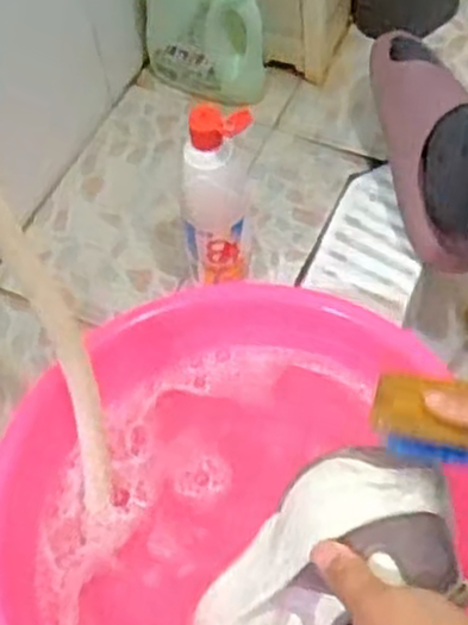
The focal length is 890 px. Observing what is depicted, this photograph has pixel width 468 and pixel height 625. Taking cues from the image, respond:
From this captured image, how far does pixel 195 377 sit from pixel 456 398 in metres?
0.344

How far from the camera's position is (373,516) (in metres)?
0.475

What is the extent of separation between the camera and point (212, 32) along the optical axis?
3.024ft

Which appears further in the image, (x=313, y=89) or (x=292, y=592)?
(x=313, y=89)

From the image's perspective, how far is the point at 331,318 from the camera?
724mm

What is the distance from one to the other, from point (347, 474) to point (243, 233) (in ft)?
1.149

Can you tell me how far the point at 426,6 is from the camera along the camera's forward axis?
107.4 cm

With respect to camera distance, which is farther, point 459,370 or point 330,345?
point 459,370

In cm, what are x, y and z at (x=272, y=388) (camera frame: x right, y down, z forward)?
(3.2, 6.3, 75.4)

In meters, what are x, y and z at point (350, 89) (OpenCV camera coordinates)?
(0.140, -0.267, 1.045)

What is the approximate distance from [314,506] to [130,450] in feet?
0.870

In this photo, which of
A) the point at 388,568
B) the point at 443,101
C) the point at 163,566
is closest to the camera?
the point at 388,568

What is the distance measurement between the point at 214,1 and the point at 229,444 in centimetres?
44.9

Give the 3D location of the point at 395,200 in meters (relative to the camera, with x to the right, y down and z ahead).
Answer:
(0.173, -0.119, 0.937)

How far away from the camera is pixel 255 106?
99.7 cm

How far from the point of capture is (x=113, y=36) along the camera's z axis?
1010 millimetres

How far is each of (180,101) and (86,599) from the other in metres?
0.572

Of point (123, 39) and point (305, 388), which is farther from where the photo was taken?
point (123, 39)

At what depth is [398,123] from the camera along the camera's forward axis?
86.8 cm

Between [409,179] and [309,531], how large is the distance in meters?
0.472

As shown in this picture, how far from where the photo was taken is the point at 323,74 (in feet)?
3.444

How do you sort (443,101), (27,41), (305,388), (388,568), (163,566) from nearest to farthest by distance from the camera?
1. (388,568)
2. (163,566)
3. (305,388)
4. (443,101)
5. (27,41)

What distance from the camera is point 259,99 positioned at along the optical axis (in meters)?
0.993
